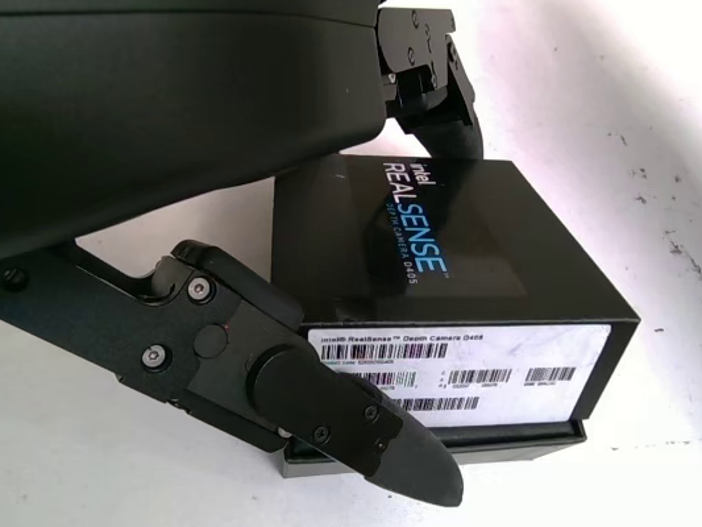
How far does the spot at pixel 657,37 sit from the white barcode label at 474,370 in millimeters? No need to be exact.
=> Roughly 320 mm.
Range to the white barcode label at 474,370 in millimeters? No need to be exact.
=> 135 mm from the camera.
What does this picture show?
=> A black robot gripper has its two fingers on either side of a black Intel RealSense camera box on a scuffed white surface.
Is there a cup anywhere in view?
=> No, there is no cup in view.
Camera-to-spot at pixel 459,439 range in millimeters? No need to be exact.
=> About 143 mm.
